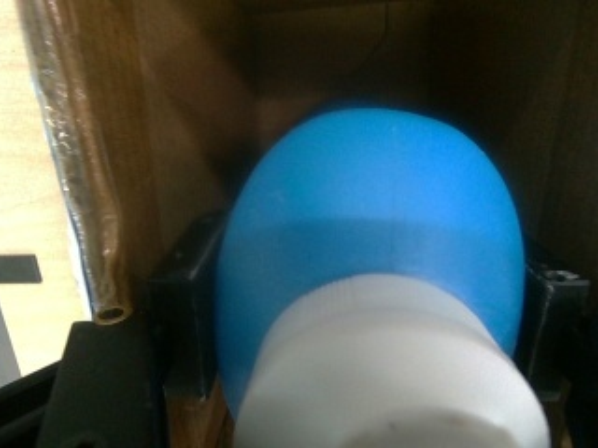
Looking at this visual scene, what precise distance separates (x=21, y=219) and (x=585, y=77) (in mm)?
320

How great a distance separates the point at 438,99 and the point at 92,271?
0.186 meters

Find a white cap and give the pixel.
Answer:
(391, 366)

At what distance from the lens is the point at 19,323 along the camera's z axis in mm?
307

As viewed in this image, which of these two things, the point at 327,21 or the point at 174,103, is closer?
the point at 174,103

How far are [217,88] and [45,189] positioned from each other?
0.187 metres

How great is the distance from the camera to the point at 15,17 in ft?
0.781

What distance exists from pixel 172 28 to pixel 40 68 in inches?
1.99

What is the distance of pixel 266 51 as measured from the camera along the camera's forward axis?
0.217 meters

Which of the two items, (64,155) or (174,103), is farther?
(174,103)

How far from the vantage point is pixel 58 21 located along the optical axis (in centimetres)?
6.3

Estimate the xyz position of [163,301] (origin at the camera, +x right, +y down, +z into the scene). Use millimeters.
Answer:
(-24, 14, 73)

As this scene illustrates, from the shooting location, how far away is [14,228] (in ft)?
0.928

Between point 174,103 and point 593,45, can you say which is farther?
point 174,103

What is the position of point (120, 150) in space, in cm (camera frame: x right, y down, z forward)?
(-3.5, -1.4, 8.0)

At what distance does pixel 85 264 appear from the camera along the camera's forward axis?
2.95 inches

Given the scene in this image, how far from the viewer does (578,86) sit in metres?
0.087

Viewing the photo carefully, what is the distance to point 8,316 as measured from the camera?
306 millimetres
